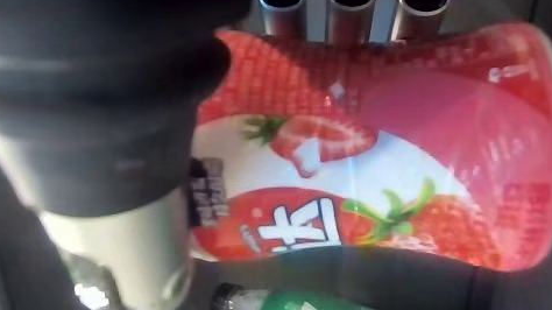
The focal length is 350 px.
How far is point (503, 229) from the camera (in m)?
0.081
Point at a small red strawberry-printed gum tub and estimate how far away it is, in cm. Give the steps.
Location: (427, 147)
Edge pixels: (378, 246), (386, 45)
Size in pixels = √((386 - 378)² + (246 - 45)²) = 201 px
Actual size ≈ 5.2 cm
Distance = focal length × actual size / size in pixels = 350 × 5.2 / 201 = 9.1 cm
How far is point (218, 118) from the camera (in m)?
0.090
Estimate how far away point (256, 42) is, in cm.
9.6
